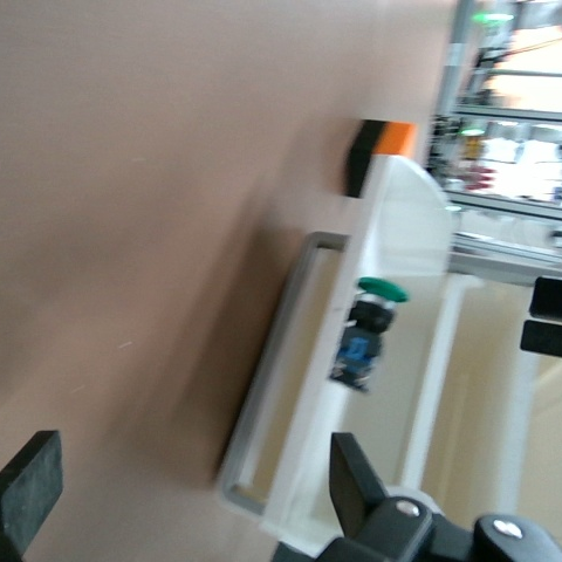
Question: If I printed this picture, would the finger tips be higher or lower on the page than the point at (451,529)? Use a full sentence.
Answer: The finger tips are higher in the picture.

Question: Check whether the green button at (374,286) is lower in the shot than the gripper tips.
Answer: No.

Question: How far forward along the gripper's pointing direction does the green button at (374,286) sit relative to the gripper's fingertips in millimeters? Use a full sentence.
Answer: The approach depth from the fingertips to the green button at (374,286) is about 184 mm.

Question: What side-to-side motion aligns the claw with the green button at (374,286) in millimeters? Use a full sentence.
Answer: With respect to the gripper tips, the lateral displacement of the green button at (374,286) is 123 mm right.

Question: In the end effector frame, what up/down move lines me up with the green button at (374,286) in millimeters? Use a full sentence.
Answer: In the gripper's frame, the green button at (374,286) sits relative to its pointing line, up or down, at 46 mm up.

